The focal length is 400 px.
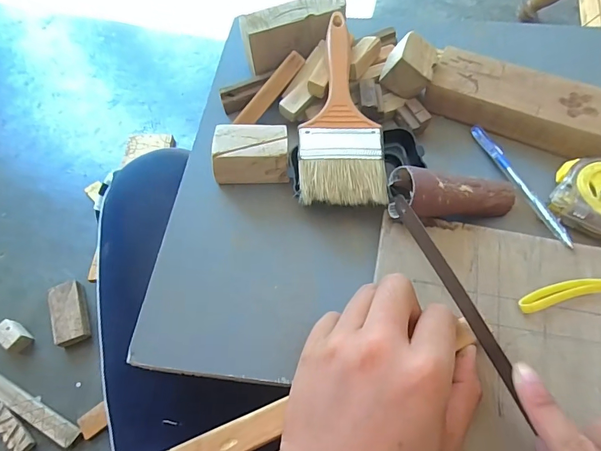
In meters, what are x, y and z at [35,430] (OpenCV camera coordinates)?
(-0.480, 0.372, 0.720)

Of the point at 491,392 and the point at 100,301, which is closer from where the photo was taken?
the point at 491,392

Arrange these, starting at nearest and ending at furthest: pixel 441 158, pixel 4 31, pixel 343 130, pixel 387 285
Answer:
pixel 387 285 < pixel 343 130 < pixel 441 158 < pixel 4 31

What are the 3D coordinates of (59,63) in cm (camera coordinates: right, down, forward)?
(-72.6, -48.7, 119.8)

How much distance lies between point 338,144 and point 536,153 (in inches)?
7.45

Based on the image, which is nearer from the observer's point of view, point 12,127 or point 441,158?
point 441,158

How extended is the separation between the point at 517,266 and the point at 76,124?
1.152 metres

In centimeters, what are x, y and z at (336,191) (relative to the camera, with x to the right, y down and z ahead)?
(2.8, -2.7, 30.9)

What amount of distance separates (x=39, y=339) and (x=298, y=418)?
2.617ft

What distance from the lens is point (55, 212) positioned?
992 mm

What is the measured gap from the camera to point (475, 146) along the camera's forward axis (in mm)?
362

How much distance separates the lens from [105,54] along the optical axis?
1.213 metres

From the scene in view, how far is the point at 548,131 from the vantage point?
0.342m

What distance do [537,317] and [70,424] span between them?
2.584 ft

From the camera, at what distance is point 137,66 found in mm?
1195

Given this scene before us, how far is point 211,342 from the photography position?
30.9 centimetres

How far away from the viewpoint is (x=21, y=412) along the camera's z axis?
0.728 m

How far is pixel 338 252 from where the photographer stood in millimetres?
337

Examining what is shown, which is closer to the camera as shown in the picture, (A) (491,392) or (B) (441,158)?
(A) (491,392)

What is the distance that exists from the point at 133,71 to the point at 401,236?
1139 millimetres

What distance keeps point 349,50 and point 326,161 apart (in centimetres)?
11.4

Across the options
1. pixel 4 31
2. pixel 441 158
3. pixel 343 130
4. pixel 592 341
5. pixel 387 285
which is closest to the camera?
pixel 387 285

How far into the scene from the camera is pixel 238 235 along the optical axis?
34.1cm
